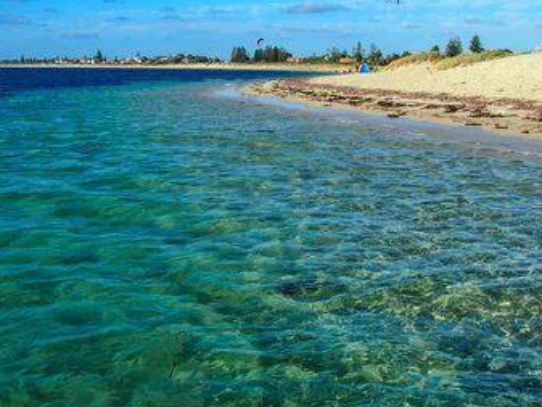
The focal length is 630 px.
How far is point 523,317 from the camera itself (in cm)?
591

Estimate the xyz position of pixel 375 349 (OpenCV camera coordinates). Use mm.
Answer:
(895, 1247, 5400)

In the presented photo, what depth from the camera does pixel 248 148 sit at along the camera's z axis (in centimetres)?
1876

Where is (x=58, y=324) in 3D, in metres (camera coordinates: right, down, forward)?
(-1.96, 1.11, 6.07)

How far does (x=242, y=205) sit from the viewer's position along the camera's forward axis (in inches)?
436

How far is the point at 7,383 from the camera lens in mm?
4945

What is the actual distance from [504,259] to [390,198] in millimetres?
3833

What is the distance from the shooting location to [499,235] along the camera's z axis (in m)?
8.68

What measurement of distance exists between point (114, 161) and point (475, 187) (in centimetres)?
923

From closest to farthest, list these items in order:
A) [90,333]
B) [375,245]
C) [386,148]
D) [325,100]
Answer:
[90,333] < [375,245] < [386,148] < [325,100]

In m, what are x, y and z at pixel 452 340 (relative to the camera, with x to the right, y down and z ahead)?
(1.61, 1.21, 5.54)

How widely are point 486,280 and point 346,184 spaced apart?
615 centimetres

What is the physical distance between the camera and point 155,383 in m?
4.96

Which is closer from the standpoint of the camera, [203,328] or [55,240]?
[203,328]

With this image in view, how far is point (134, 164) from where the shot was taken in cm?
1607

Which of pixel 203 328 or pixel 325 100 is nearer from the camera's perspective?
pixel 203 328

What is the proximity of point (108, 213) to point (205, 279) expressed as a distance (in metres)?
3.99

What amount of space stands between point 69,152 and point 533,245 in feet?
46.6

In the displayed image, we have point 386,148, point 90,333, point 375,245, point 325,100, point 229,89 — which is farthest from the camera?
point 229,89

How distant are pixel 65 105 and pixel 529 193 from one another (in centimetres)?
3763

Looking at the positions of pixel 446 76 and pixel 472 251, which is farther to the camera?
pixel 446 76

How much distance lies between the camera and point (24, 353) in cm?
547

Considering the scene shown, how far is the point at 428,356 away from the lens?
526 cm
